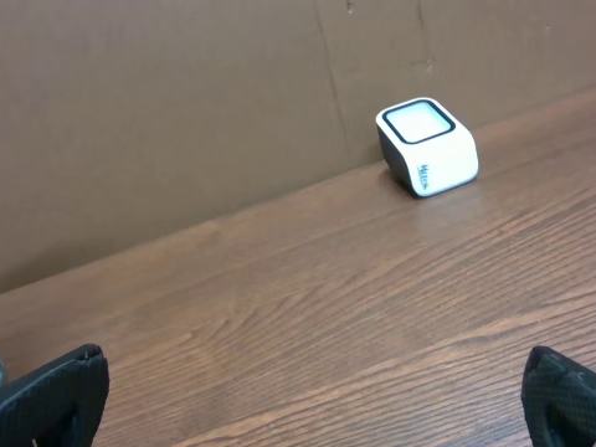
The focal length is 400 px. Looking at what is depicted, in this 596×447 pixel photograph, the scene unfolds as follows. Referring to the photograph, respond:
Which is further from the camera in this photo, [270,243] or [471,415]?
[270,243]

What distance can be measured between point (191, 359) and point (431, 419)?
8.57 inches

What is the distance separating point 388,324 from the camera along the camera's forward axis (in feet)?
1.108

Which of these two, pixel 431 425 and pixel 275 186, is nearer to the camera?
pixel 431 425

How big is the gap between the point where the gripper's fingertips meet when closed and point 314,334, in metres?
0.266

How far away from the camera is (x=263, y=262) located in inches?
18.96

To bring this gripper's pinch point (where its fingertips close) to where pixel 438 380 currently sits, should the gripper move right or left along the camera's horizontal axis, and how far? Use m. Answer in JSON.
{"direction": "right", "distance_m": 0.097}

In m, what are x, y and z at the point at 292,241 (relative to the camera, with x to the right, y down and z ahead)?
(-0.007, 0.022, 0.506)

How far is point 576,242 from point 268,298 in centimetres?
29.4

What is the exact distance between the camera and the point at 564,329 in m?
0.282

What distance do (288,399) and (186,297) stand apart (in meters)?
0.208

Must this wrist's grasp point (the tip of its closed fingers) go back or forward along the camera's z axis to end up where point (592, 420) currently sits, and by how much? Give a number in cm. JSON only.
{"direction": "back", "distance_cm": 2.5}

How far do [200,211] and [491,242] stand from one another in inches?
16.83

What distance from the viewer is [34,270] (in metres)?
0.643

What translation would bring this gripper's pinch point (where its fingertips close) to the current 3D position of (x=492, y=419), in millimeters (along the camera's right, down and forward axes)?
(118, 87, 149)

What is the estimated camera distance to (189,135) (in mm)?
592

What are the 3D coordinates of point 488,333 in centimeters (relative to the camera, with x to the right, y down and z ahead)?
(14.4, 8.3, 29.9)

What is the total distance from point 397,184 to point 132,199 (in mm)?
395

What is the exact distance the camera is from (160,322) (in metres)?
0.440

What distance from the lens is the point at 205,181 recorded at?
24.54 inches

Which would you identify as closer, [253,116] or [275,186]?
[253,116]

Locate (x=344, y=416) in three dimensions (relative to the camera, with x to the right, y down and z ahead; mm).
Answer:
(32, 133, 277)

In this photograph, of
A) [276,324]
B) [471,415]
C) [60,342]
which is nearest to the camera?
[471,415]

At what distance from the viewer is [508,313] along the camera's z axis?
1.012 feet

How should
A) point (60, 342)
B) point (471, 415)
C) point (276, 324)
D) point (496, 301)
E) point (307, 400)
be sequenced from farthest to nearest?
point (60, 342) > point (276, 324) > point (496, 301) > point (307, 400) > point (471, 415)

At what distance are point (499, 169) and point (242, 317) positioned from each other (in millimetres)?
367

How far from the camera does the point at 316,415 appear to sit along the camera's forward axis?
0.285m
